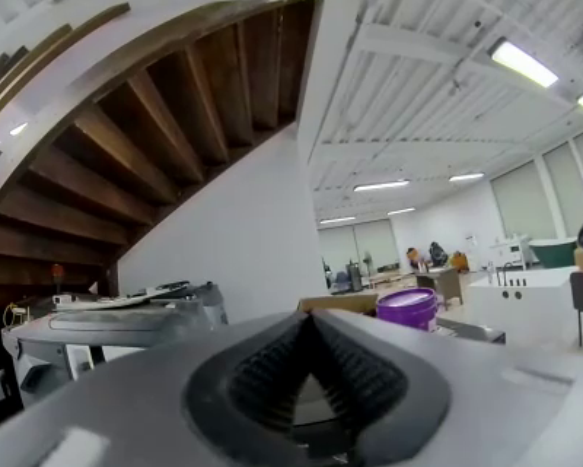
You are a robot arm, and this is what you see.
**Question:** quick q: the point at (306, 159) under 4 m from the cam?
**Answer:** yes

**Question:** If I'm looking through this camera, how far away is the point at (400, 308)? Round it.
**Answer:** 0.5 m

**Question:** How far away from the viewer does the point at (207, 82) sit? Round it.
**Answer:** 1.0 m

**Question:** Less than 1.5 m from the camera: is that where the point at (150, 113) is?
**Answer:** yes

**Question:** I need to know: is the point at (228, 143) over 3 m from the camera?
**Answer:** no

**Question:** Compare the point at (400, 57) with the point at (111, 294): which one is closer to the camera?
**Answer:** the point at (400, 57)

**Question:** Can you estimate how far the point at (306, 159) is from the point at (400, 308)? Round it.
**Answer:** 2.3 m

